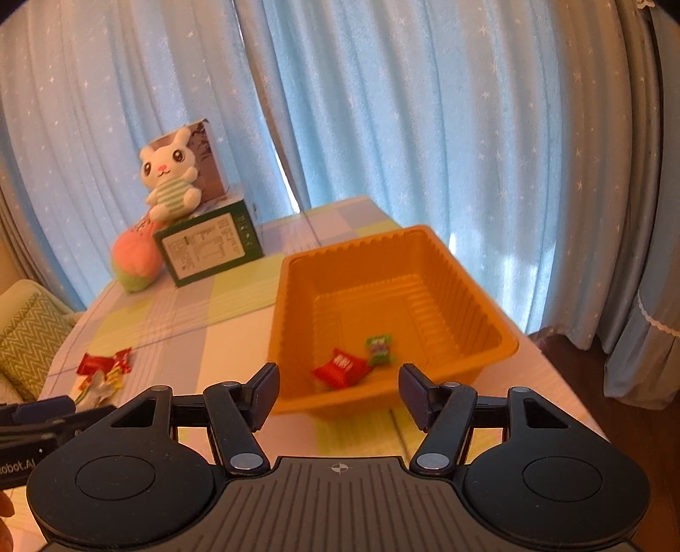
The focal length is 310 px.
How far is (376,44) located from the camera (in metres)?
0.638

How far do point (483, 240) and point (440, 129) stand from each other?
0.381m

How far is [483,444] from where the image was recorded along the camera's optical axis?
0.721 ft

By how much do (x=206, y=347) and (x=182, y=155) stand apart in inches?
15.57

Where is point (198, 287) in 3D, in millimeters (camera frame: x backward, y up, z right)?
(-595, 13, -278)

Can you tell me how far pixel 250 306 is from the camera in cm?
49.5

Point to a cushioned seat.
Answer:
(30, 336)

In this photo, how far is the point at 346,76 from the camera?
26.58 inches

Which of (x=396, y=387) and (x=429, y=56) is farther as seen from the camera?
(x=429, y=56)

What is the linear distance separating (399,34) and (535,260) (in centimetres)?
79.1

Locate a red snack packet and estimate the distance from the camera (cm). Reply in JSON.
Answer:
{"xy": [340, 368], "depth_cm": 30.5}

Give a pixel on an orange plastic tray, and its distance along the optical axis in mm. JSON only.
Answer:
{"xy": [502, 340], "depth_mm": 238}

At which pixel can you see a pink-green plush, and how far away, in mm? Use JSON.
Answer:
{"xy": [134, 263], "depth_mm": 604}

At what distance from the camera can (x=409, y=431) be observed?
0.262 m

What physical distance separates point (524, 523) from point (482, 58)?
0.951 metres

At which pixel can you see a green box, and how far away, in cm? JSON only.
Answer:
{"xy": [208, 246], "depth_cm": 59.4}

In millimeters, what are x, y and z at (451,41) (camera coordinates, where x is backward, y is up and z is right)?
(-609, 667, 301)

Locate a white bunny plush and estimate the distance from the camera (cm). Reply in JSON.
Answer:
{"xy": [170, 178], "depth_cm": 54.4}

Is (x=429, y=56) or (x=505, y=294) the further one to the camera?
(x=505, y=294)

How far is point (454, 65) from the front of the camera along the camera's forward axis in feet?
2.128

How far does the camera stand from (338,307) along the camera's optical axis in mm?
442

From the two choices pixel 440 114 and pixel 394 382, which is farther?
pixel 440 114

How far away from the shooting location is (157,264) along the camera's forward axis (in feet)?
2.137
